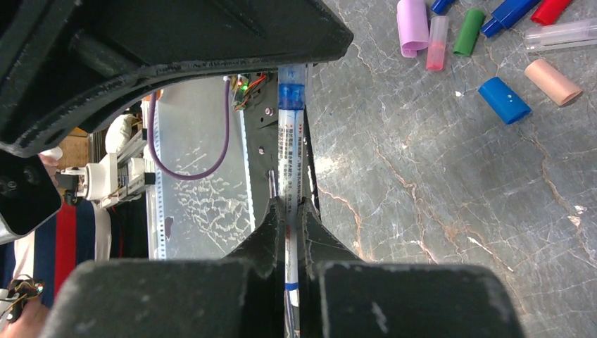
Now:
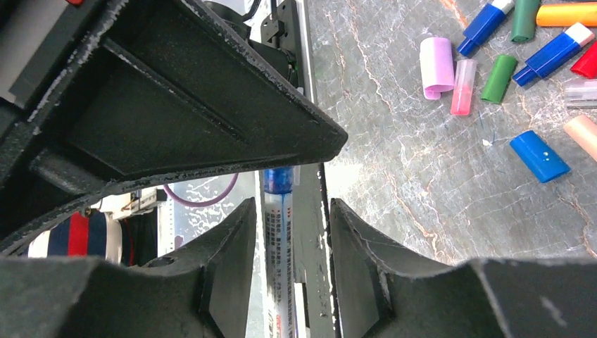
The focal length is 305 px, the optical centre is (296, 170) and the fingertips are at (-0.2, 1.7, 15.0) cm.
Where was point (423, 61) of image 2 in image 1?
[400, 22]
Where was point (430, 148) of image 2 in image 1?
[408, 104]
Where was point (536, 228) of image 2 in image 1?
[503, 167]
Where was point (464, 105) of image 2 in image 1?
[438, 60]
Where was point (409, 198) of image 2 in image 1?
[390, 153]
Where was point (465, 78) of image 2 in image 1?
[438, 34]
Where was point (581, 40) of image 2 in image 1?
out of view
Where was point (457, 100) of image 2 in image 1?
[431, 55]
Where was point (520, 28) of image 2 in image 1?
out of view
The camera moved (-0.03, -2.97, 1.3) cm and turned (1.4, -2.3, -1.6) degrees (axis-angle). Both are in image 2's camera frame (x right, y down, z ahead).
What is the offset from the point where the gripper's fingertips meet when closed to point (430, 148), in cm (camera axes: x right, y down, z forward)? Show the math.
Match in image 1: (408, 104)
Lens distortion: small
With the camera's turn undone = (408, 104) rotated by (-1.4, 2.3, 1.6) degrees = (423, 114)
Disparity in y = 114 - 148 = -34 px
Pixels from centre = 114 - 170 = -56 px
Depth = (focal length * move down - pixels from centre * move ahead) / disparity = (305 * (-2.97) - (-56) * 1.3) / (-34) = (-905.85 - (-72.8)) / (-34) = -833.05 / (-34) = 24.5 cm
Right of the camera = (x - centre x) * depth / focal length = (430 - 296) * 24.5 / 305 = 10.8 cm
Down from the camera = (y - centre y) * depth / focal length = (148 - 170) * 24.5 / 305 = -1.8 cm
Offset = (right, down, depth) - fingertips = (10.8, -1.8, 24.5) - (-0.2, 1.7, 15.0) = (11.0, -3.5, 9.5) cm
Between the fingers? no
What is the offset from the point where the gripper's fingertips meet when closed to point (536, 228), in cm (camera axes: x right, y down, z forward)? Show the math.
Match in image 1: (503, 167)
Lens distortion: small
With the camera's turn undone = (503, 167) rotated by (-1.4, 2.3, 1.6) degrees = (521, 181)
Disparity in y = 181 - 228 = -47 px
Pixels from centre = 181 - 170 = 11 px
Depth = (focal length * move down - pixels from centre * move ahead) / disparity = (305 * (-2.97) - 11 * 1.3) / (-47) = (-905.85 - 14.3) / (-47) = -920.15 / (-47) = 19.6 cm
Right of the camera ≈ 15.6 cm
Down from the camera ≈ 3.8 cm
Offset = (right, down, depth) - fingertips = (15.6, 3.8, 19.6) - (-0.2, 1.7, 15.0) = (15.8, 2.1, 4.6) cm
Between the fingers? no
